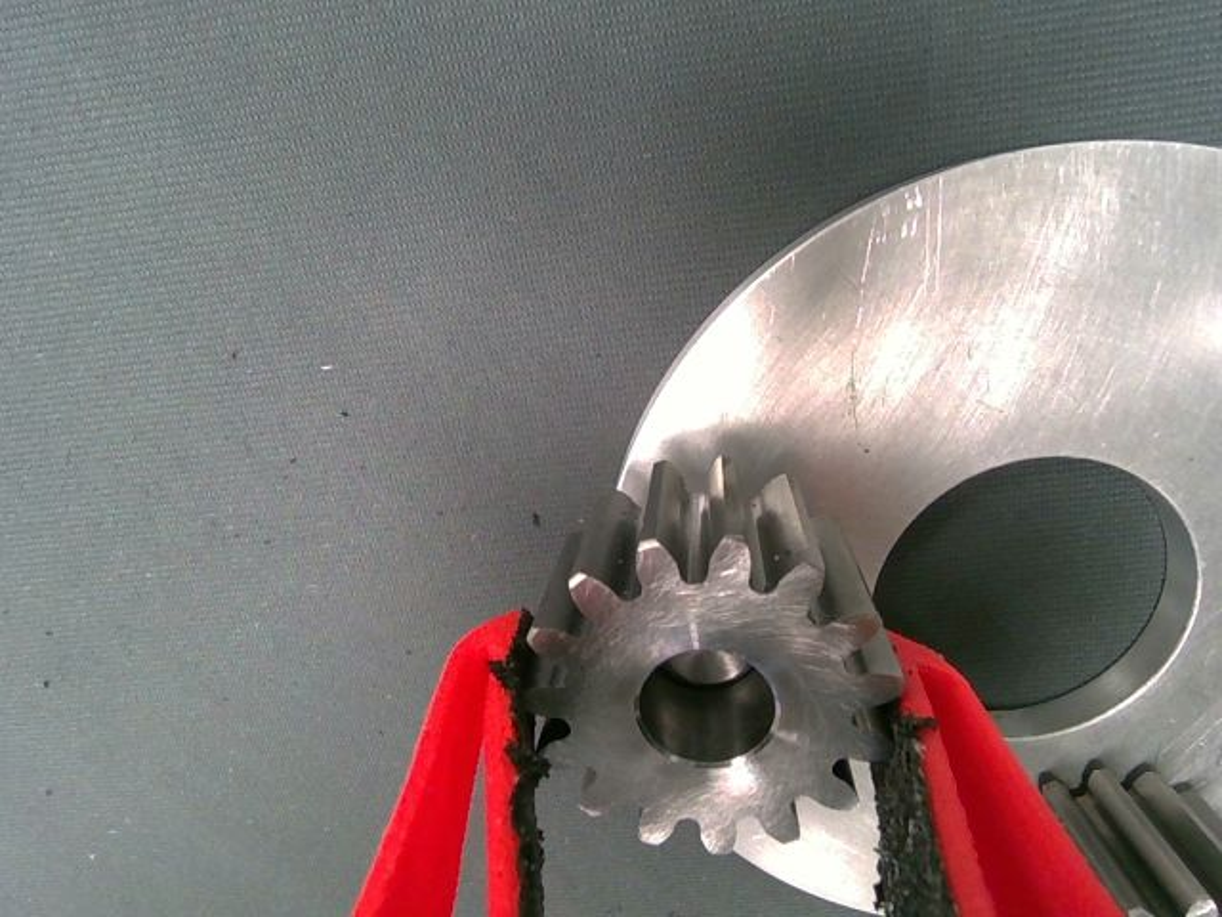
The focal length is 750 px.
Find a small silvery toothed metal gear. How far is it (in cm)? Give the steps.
Pixel: (707, 717)
Edges: (609, 497), (795, 815)
Size in pixels = sqrt((795 - 609)^2 + (815 - 497)^2) = 368 px
True size: about 4.4 cm
Depth = focal length * true size / size in pixels = 750 * 4.4 / 368 = 9.0 cm
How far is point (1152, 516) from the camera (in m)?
0.116
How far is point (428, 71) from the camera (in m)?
0.101
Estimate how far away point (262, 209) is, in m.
0.107
